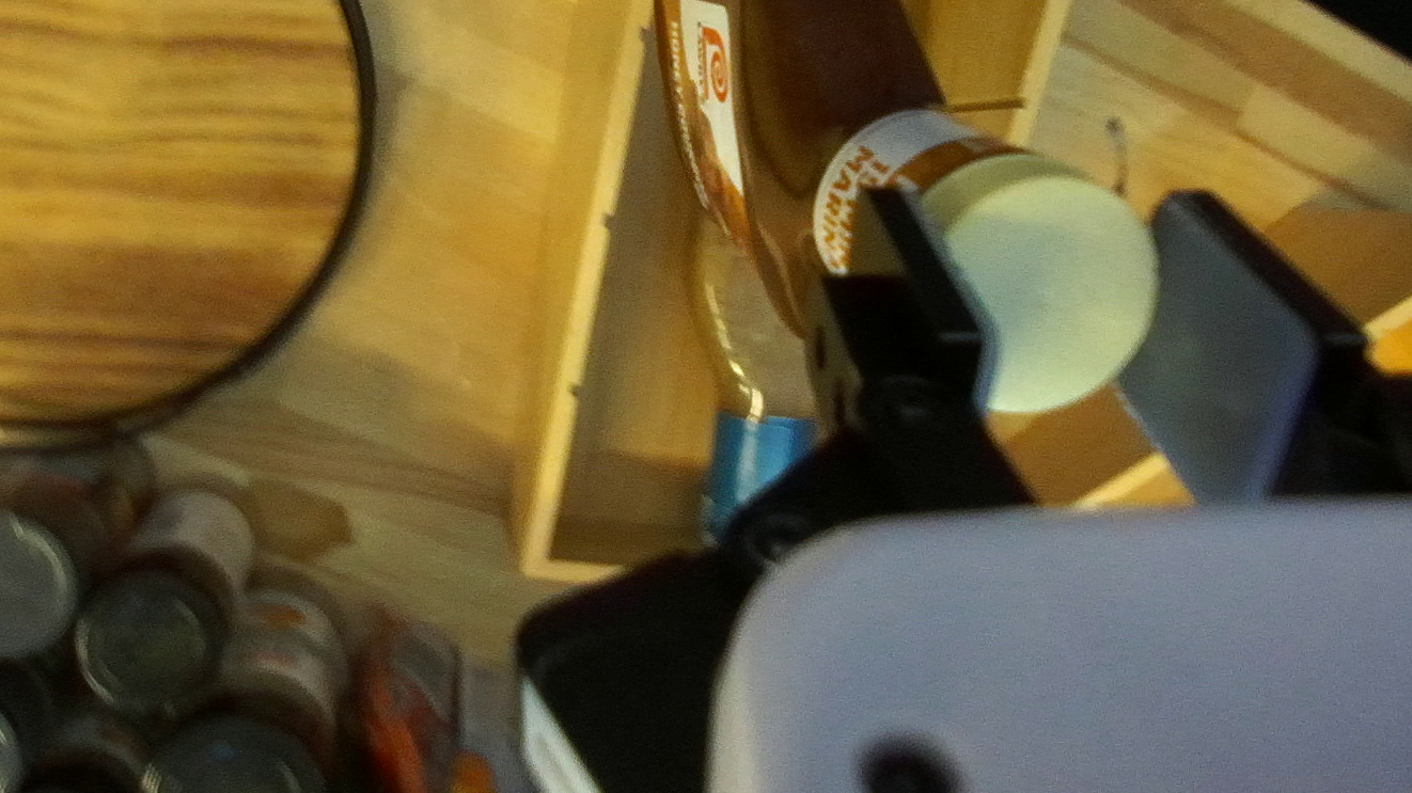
the bottle at (x=157, y=612), width
Roughly is fine. 4 centimeters
How far from the camera would you say the bottle at (x=157, y=612) is? Roughly is fine. 34 centimeters
